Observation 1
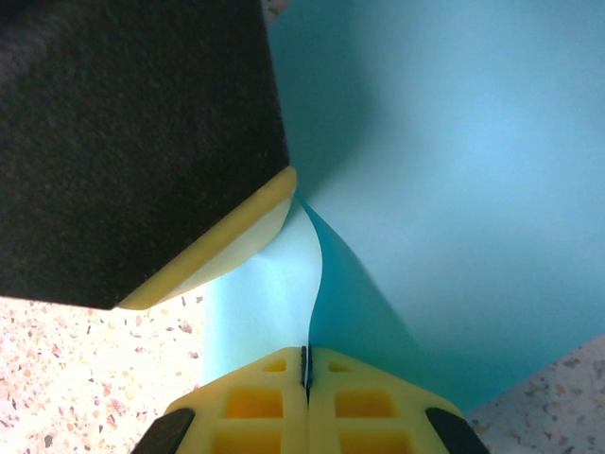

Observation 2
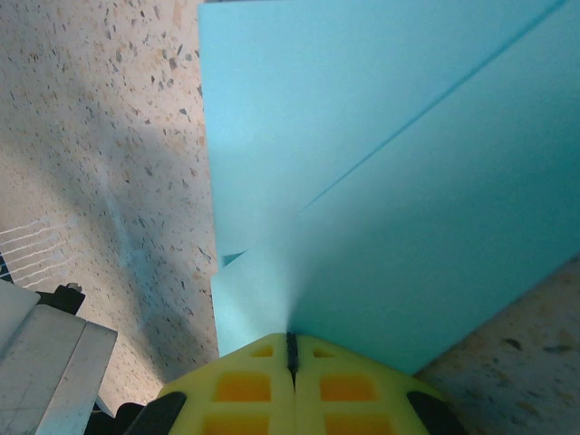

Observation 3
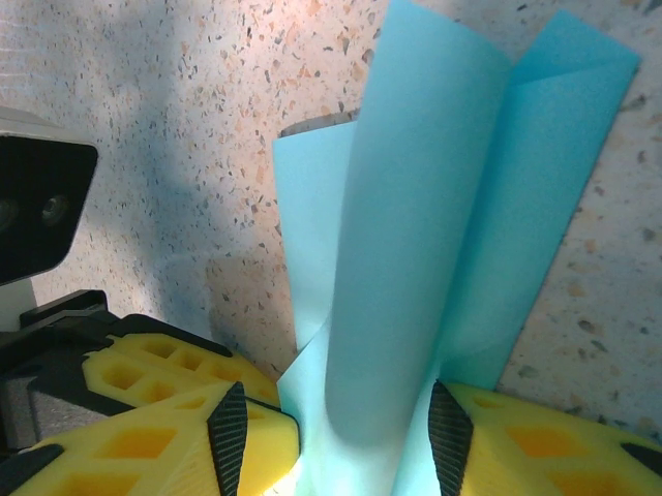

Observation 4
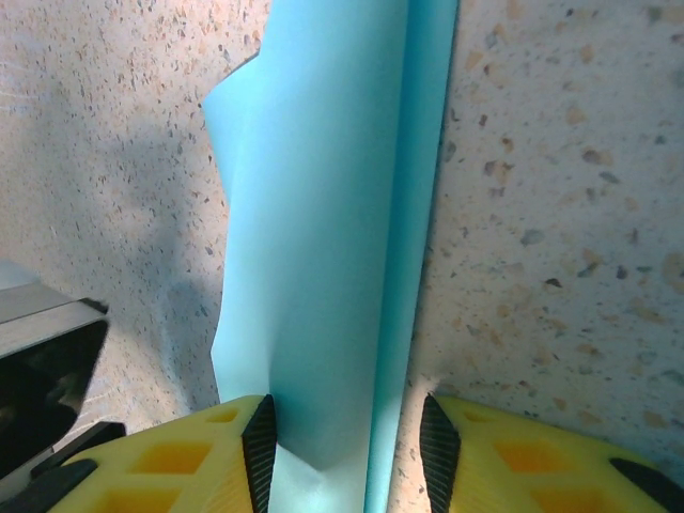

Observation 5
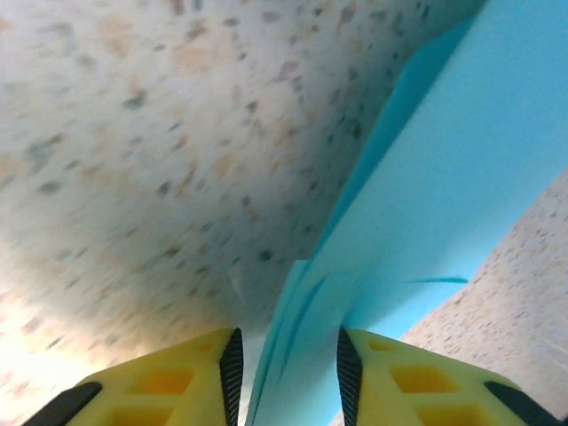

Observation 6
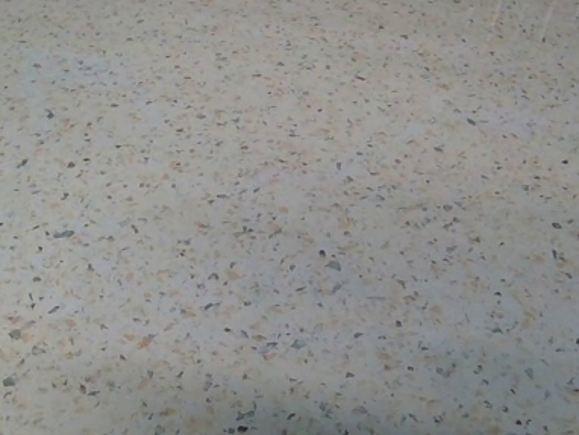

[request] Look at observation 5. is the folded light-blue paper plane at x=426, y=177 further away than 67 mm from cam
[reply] yes
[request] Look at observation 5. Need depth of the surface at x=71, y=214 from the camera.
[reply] Maybe 63 mm.
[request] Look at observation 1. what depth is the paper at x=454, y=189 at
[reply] Looks like 82 mm.
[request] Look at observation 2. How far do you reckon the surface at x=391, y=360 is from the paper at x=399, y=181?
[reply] About 38 mm.
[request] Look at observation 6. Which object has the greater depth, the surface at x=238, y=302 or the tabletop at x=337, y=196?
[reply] The tabletop at x=337, y=196 is further.
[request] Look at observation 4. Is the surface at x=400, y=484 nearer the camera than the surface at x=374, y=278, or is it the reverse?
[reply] That's the surface at x=374, y=278.
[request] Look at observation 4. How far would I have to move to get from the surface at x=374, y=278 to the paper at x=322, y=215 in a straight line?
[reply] Best guess: 17 mm.
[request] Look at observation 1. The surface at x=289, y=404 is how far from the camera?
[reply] I'd estimate 65 mm.
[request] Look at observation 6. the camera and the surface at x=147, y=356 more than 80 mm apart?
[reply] yes
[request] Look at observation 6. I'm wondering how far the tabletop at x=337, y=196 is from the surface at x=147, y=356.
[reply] approx 98 mm
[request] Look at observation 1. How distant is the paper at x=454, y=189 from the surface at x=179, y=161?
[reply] approx 61 mm
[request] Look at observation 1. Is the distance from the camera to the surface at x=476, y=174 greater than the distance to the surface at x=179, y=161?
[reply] yes
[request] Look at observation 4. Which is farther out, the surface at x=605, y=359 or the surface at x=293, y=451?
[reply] The surface at x=293, y=451 is deeper.
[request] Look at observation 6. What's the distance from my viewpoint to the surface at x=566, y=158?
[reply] The camera is 259 mm from the surface at x=566, y=158.
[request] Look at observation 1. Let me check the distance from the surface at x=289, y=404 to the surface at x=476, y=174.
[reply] My estimate is 61 mm.
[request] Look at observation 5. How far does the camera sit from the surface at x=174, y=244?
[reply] About 75 mm.
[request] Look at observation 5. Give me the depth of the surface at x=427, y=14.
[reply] Estimated at 69 mm.
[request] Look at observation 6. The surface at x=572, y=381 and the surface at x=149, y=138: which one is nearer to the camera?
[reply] The surface at x=572, y=381.
